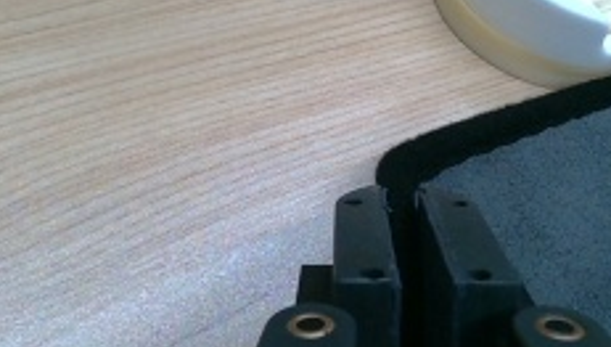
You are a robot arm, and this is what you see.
Q: Find the distance between point (115, 303) and the camera. In metres, please.
A: 0.104
Q: Find the distance between point (366, 80) and the camera. In metres, please.
A: 0.150
Q: Find the distance between point (419, 109) and the camera. In metres, please.
A: 0.148
Q: Find the distance between point (310, 72) and the camera. In metres, please.
A: 0.147
Q: Find the distance between point (482, 107) and the camera. In metres, please.
A: 0.153
Q: Find the distance between point (305, 107) and the camera. In metres, please.
A: 0.140
